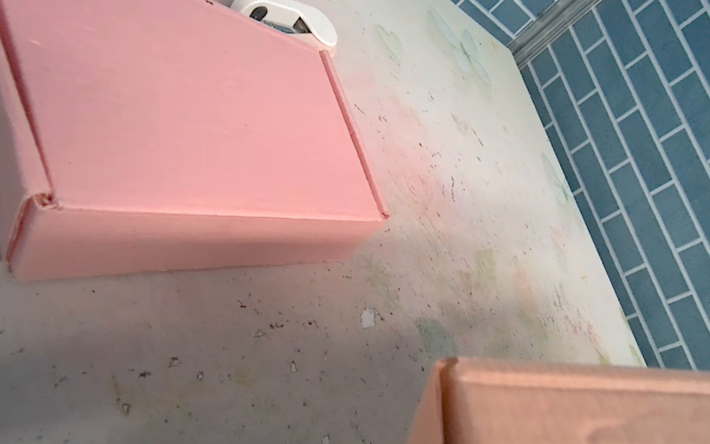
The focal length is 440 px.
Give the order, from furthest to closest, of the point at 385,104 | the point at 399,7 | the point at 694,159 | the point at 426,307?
the point at 694,159, the point at 399,7, the point at 385,104, the point at 426,307

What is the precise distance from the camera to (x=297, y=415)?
198 millimetres

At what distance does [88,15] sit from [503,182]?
415mm

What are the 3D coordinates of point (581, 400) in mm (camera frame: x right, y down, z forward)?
(39, 29, 68)

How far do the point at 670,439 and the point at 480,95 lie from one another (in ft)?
1.834

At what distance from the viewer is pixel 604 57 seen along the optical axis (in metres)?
0.745

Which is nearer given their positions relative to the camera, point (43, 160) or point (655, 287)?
point (43, 160)

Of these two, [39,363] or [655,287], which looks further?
[655,287]

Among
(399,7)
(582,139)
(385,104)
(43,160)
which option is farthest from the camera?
(582,139)

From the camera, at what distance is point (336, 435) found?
0.674 feet

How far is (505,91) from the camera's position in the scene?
2.197ft

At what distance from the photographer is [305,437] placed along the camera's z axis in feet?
0.639

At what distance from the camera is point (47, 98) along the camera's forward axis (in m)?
0.155

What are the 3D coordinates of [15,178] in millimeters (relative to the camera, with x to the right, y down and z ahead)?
(-92, -9, 141)

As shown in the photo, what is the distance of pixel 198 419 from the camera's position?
0.567 ft

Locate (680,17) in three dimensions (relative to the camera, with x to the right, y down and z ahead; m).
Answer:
(0.497, -0.287, 0.669)

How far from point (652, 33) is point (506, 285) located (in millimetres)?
554

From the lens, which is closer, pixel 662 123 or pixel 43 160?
pixel 43 160

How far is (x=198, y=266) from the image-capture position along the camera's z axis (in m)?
0.203

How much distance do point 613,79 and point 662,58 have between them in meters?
0.074

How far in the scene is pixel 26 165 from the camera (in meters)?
0.140

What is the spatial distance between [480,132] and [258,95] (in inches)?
14.12

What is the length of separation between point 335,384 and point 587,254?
0.534 metres
